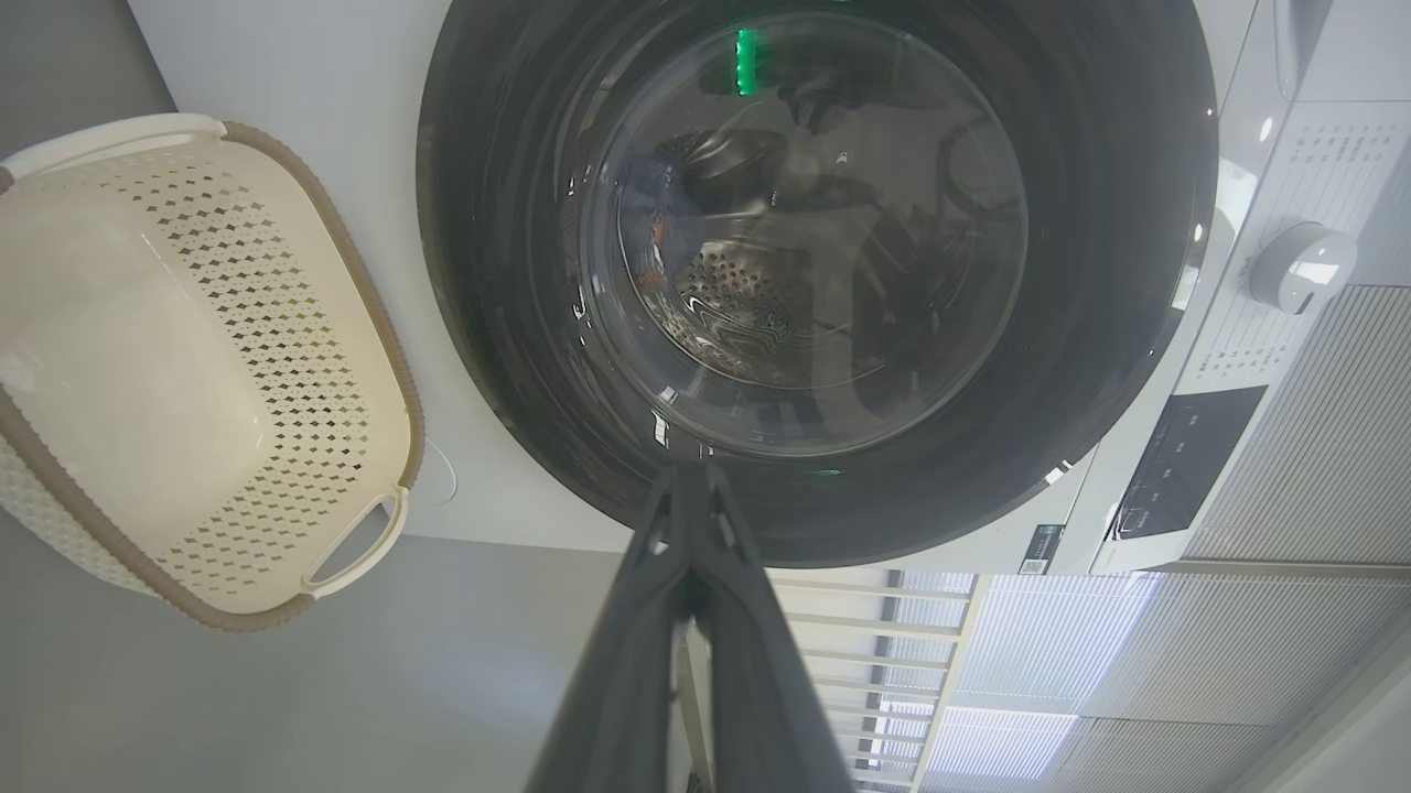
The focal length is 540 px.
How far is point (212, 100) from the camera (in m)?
0.347
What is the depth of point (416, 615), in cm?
62.2
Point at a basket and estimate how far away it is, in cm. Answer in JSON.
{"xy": [213, 414], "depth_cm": 41.1}
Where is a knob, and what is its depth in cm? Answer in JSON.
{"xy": [1301, 273], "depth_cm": 30.0}
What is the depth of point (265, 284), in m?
0.390
